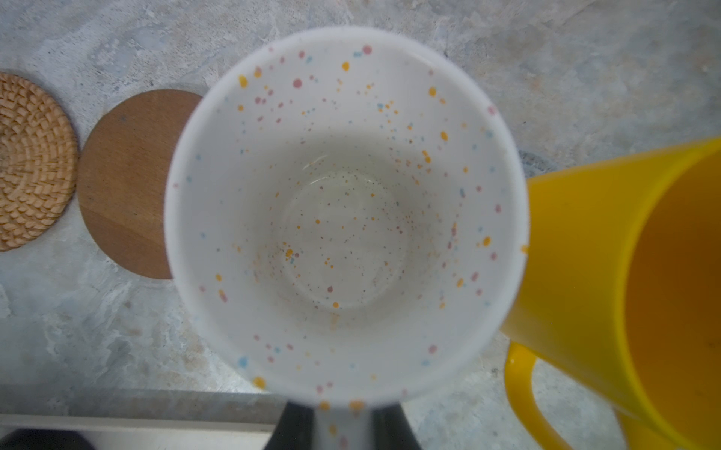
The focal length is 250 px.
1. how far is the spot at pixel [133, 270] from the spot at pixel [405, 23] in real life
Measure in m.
Looks like 0.228 metres.
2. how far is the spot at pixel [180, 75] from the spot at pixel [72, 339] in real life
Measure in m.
Looks like 0.177 metres.
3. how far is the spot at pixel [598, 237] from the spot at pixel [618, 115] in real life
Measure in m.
Looks like 0.172 metres.
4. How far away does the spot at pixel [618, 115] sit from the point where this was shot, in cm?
Roughly 17.0 centimetres.
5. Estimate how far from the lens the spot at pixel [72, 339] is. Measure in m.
It's 0.164 metres away.
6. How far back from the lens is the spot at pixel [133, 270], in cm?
The camera is 15.4 centimetres from the spot at pixel [133, 270].
